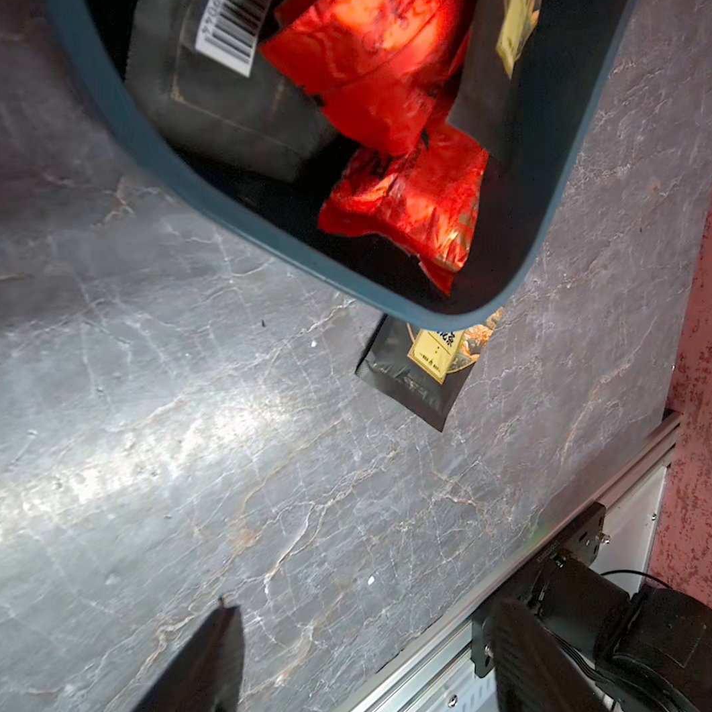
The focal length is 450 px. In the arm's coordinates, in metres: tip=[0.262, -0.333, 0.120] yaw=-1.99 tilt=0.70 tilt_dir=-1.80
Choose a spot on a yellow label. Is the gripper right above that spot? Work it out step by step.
Yellow label: pixel (433, 349)
Going straight down, the gripper lands at: (190, 433)
Gap right in the picture ≈ 0.126 m
Gap up in the picture ≈ 0.008 m
Picture right, in the arm's axes = (cos(yaw), sin(yaw)) = (cos(-1.99), sin(-1.99)) = (-0.407, -0.913)
Picture up, in the arm's axes = (-sin(yaw), cos(yaw)) = (0.913, -0.407)
Move = gap right * picture right + gap up * picture up = 0.126 * (-0.407, -0.913) + 0.008 * (0.913, -0.407) = (-0.044, -0.118) m
New position = tip + move = (0.262, -0.333) + (-0.044, -0.118) = (0.218, -0.451) m
Length of the move = sqrt((-0.044)^2 + (-0.118)^2) = 0.126 m
Lined up (within 0.02 m)? 0.126 >= 0.02, so no
